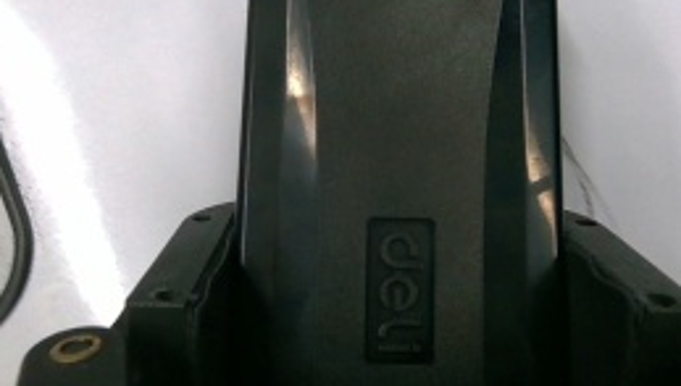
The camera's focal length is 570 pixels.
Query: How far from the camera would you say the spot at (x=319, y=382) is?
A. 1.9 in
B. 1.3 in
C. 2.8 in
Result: C. 2.8 in
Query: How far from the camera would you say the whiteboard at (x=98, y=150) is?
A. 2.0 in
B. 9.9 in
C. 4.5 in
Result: C. 4.5 in
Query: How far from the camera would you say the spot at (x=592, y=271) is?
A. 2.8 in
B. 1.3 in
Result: A. 2.8 in
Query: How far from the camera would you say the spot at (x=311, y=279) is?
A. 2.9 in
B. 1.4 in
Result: A. 2.9 in
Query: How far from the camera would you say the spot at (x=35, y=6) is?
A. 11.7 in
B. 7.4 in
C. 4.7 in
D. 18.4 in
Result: C. 4.7 in
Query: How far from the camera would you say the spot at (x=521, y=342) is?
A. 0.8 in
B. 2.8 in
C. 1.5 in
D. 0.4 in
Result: B. 2.8 in
